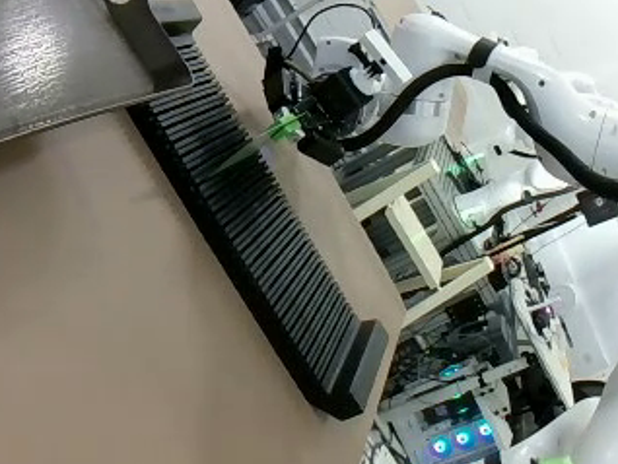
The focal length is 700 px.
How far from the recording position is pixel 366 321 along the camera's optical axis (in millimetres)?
869

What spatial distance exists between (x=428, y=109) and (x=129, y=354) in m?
0.539

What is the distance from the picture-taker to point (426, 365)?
3.104 meters

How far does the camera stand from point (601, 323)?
2456mm

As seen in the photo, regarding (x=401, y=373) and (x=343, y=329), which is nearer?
(x=343, y=329)

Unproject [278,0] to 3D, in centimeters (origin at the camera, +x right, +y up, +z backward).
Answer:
(-16.4, 126.2, -370.9)

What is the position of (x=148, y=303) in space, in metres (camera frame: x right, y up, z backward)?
(-0.131, -0.057, -0.562)

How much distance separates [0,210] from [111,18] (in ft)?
0.723

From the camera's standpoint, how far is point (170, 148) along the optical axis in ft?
2.204

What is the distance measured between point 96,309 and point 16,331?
0.279 ft

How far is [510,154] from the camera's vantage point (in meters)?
3.037

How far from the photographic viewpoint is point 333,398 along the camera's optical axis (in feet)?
2.341

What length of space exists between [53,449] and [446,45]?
2.166 ft

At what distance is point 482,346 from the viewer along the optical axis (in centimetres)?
302.0

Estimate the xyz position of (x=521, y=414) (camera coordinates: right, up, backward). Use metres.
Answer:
(0.949, -0.803, -2.967)

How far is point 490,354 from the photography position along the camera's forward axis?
2968mm

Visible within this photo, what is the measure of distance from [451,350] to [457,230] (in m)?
0.821

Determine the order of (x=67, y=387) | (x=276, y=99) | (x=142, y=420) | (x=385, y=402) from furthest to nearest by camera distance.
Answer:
1. (x=385, y=402)
2. (x=276, y=99)
3. (x=142, y=420)
4. (x=67, y=387)

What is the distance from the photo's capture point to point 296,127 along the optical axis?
0.834 m

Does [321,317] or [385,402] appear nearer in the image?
[321,317]

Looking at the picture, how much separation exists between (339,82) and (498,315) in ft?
7.268

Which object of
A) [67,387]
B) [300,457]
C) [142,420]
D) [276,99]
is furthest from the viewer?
[276,99]

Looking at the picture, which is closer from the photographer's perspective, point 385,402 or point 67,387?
point 67,387
